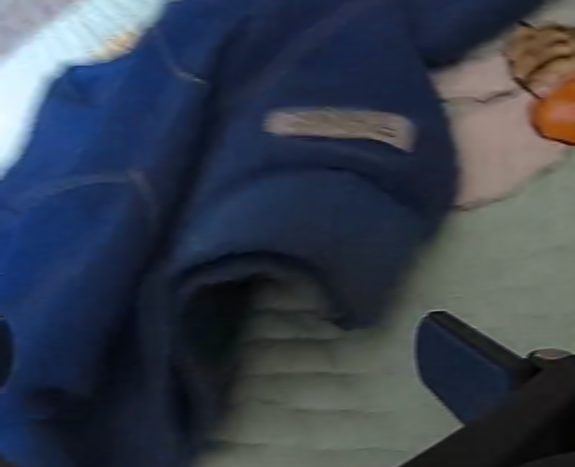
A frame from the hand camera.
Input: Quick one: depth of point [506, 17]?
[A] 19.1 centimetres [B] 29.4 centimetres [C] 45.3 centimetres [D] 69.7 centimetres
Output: [B] 29.4 centimetres
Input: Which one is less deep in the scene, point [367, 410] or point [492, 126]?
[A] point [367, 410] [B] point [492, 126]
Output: [A] point [367, 410]
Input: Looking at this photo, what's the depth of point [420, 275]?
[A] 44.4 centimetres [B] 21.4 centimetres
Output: [B] 21.4 centimetres
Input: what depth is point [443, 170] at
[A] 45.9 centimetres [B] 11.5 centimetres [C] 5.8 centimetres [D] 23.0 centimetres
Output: [D] 23.0 centimetres
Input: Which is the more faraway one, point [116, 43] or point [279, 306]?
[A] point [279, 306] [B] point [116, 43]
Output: [B] point [116, 43]
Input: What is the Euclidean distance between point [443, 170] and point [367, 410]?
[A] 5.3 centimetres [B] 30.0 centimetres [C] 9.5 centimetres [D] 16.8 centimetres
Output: [C] 9.5 centimetres
